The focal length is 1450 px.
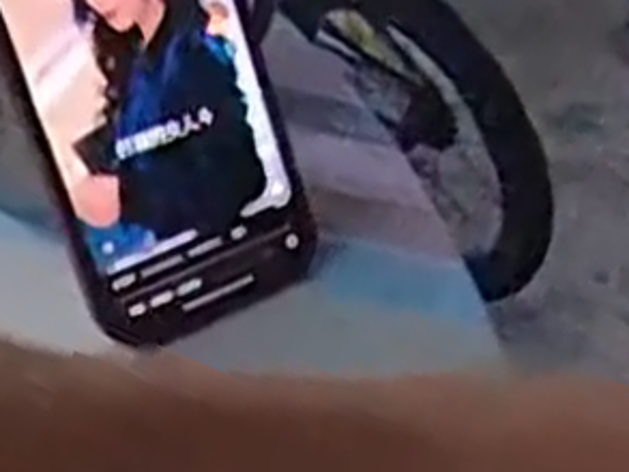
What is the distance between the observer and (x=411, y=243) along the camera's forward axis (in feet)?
1.61

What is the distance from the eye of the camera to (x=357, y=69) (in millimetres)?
1579

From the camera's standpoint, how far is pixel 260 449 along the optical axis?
28.5cm

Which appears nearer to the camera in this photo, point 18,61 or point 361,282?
point 18,61

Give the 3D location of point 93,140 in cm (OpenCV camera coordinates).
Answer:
(-6.4, -2.8, 43.6)

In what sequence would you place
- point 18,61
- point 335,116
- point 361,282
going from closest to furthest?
point 18,61 < point 361,282 < point 335,116

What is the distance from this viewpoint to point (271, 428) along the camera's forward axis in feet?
0.94

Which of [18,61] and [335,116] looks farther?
[335,116]

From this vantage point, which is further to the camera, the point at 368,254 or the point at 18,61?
the point at 368,254

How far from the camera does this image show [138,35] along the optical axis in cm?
43.6

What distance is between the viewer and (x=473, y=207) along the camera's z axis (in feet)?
4.92

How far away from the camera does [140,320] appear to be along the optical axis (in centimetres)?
45.1

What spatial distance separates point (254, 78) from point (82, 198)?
6.4cm

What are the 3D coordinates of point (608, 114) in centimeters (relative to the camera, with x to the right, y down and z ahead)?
(39.2, -16.3, 191.3)

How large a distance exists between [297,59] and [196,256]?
135mm

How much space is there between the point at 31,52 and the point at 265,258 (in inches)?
3.78

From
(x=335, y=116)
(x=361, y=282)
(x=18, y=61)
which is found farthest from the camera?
(x=335, y=116)

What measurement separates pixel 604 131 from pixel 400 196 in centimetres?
144.2

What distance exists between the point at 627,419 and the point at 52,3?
0.670ft

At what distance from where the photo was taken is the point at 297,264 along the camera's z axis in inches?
18.47

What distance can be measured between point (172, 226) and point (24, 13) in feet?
0.25

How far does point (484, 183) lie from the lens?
4.862 feet

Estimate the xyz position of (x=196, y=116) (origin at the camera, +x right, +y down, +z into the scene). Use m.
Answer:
(-0.035, -0.036, 0.450)
